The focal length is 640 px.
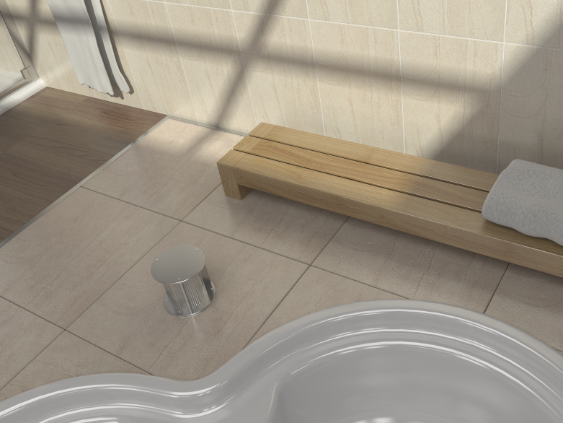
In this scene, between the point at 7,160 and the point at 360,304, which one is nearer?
the point at 360,304

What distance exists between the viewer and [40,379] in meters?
1.68

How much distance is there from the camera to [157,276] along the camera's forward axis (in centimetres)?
172

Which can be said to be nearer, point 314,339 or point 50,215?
point 314,339

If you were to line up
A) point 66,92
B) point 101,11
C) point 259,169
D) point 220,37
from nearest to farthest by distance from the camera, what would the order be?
1. point 259,169
2. point 220,37
3. point 101,11
4. point 66,92

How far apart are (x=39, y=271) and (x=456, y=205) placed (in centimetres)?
128

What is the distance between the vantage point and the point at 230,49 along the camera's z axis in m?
2.23

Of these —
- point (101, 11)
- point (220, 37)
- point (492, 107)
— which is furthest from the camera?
point (101, 11)

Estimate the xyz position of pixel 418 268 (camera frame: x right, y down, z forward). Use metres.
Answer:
(0.38, 0.16, 1.76)

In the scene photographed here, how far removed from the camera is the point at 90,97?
2.91 m

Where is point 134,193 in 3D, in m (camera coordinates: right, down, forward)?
(-0.52, -0.07, 2.27)

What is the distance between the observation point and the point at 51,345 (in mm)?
1768

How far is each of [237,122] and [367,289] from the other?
0.98m

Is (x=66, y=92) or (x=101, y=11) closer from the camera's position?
(x=101, y=11)

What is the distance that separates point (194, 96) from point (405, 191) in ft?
3.44

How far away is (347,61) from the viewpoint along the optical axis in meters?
1.97

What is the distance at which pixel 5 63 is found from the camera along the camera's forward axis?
2.90 metres

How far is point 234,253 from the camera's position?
1936mm

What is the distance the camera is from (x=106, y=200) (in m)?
2.26

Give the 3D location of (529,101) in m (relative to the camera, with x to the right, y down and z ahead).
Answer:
(0.67, -0.30, 1.71)

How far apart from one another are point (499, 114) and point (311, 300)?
743 mm

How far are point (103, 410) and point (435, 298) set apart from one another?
35.2 inches

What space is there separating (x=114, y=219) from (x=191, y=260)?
0.54 m
